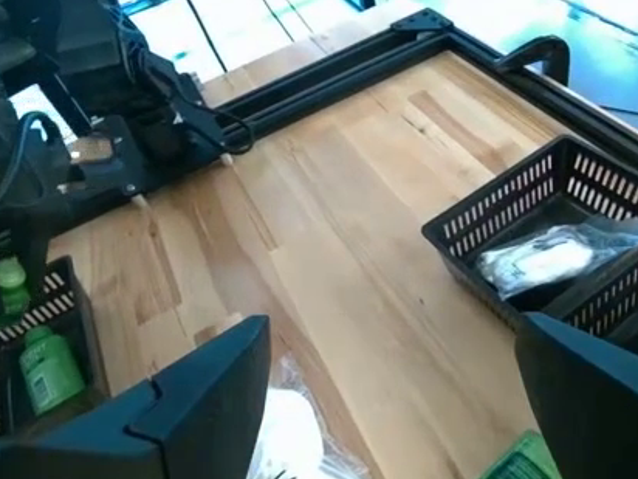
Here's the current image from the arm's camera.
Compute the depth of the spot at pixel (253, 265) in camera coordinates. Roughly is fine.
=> 0.47 m.
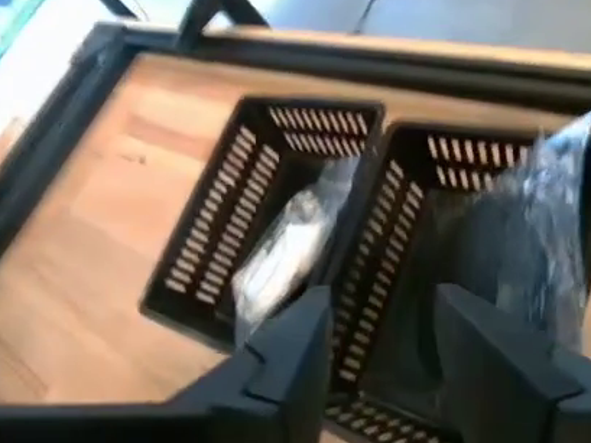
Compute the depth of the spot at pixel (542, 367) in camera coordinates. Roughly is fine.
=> 0.06 m.
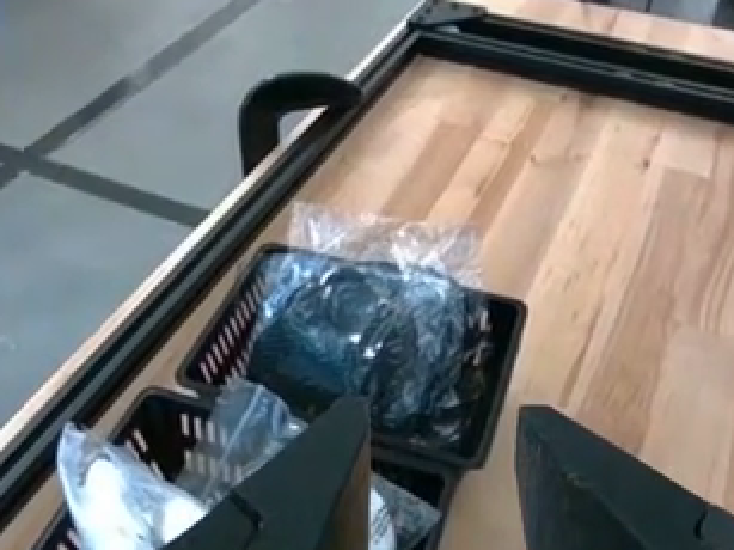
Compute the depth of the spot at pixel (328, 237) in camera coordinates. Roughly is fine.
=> 0.42 m.
